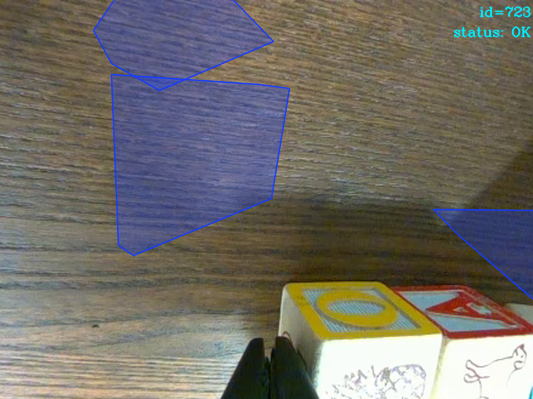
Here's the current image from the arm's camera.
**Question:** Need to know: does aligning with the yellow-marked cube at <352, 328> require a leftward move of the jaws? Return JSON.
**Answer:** {"value": false}

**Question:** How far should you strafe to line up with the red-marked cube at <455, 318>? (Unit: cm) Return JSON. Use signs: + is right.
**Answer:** {"right_cm": 5}

